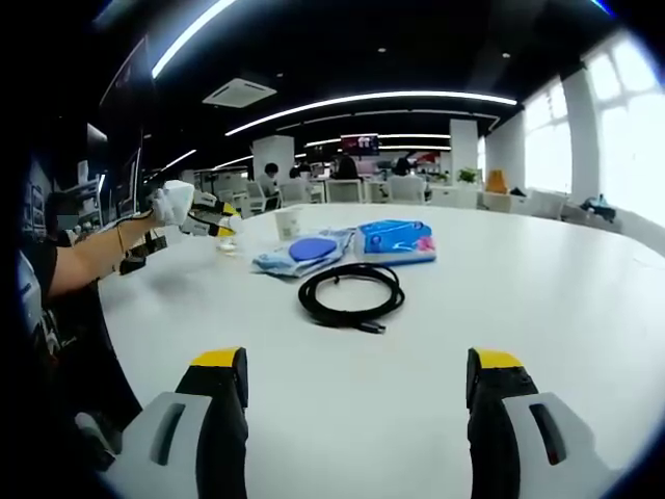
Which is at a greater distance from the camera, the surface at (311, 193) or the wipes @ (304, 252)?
the surface at (311, 193)
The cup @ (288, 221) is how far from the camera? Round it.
roughly 20 inches
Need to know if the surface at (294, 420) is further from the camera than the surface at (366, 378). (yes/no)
no
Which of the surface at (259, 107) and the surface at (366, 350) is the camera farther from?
the surface at (259, 107)
